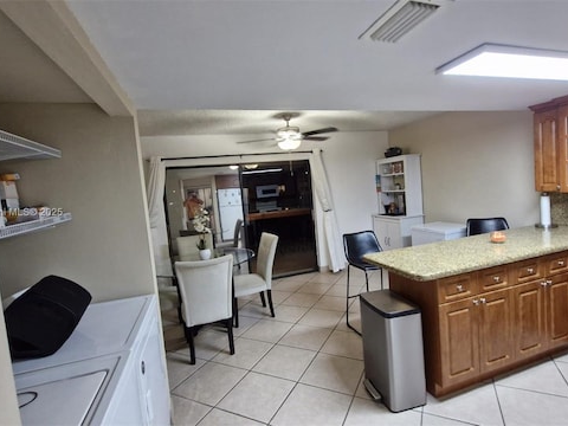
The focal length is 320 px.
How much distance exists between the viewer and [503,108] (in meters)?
2.93

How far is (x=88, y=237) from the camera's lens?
189 cm

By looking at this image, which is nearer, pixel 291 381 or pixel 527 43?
pixel 527 43

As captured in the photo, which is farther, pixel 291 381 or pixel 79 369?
pixel 291 381

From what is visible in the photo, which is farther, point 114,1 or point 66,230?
point 66,230

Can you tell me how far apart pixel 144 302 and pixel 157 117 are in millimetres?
2203

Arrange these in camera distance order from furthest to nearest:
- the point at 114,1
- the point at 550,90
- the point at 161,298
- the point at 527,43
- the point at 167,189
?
the point at 167,189
the point at 161,298
the point at 550,90
the point at 527,43
the point at 114,1

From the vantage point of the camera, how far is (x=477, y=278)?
201cm

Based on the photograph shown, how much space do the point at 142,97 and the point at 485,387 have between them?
2890mm

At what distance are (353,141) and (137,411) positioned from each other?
15.5 feet

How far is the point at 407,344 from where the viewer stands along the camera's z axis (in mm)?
1939

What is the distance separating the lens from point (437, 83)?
2028 millimetres

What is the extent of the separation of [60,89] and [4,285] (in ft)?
3.71

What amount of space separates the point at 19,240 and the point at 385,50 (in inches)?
85.3

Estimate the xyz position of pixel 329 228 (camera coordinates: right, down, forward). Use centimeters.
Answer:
(73, 25, 509)

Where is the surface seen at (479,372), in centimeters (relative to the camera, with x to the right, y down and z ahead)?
(128, 104, 207)

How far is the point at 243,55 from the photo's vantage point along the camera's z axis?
145 cm

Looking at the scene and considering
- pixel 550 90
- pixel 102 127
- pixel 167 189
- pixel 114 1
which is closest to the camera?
pixel 114 1

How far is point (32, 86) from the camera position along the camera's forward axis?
1528 millimetres

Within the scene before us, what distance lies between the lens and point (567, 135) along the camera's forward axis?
2651mm

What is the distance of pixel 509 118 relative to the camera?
3.42 metres

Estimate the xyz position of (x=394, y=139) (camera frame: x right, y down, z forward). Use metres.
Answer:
(1.86, -1.24, 5.33)

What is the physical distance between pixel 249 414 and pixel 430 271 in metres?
1.48
